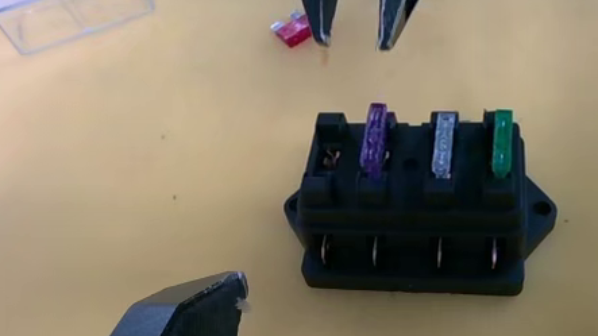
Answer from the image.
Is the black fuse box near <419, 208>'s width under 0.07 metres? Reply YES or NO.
YES
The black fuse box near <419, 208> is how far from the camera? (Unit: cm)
13.6 centimetres
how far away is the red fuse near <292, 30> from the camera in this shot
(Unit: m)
0.212 metres
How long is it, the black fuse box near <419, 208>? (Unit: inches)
3.0 inches
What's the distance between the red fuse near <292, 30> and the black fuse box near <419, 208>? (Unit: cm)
11.7 centimetres
